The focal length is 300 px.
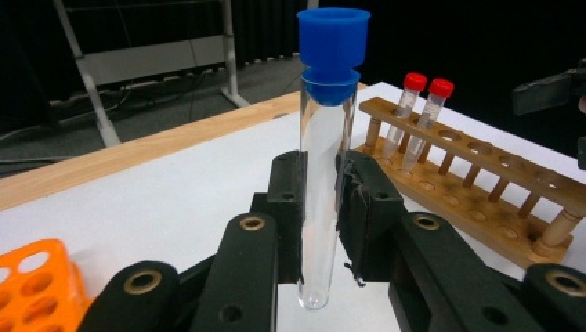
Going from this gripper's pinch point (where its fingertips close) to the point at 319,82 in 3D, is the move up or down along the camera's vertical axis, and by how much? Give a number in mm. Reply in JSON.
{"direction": "up", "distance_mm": 25}

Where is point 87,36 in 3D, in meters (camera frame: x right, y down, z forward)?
(-1.063, -0.673, 1.540)

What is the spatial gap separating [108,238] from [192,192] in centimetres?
9.4

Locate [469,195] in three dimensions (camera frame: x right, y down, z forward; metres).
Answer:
(0.201, 0.033, 0.341)

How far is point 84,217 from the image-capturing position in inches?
12.14

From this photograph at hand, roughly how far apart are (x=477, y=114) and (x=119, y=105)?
182.3 cm

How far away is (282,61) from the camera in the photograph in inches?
98.76

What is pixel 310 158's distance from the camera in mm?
73

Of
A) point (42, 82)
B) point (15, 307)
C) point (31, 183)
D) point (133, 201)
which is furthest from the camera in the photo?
point (42, 82)

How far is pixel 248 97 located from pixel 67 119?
101.9 cm

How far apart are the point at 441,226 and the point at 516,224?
31.4 cm

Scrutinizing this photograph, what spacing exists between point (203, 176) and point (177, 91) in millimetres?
1821

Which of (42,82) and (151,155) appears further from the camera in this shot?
(42,82)

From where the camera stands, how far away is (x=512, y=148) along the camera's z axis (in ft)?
1.487

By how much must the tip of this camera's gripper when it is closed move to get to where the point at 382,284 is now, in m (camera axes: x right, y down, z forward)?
(0.069, 0.096, 0.150)

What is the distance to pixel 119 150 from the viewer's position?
0.438 meters

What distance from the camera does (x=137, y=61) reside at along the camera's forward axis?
5.004 feet

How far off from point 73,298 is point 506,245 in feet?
1.189

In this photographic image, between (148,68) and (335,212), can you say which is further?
(148,68)

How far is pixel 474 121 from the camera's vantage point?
51.6cm

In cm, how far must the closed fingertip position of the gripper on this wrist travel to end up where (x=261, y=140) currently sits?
33.4

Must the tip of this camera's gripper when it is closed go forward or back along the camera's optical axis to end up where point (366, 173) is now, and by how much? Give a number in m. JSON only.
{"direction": "back", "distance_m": 0.027}

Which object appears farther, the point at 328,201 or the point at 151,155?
the point at 151,155

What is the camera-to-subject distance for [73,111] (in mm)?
1725

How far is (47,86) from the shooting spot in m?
1.693

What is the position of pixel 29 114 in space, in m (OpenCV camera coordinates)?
(-1.206, -0.241, 1.363)

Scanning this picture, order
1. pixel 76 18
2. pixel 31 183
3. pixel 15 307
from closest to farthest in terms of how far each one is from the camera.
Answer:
pixel 15 307 < pixel 31 183 < pixel 76 18
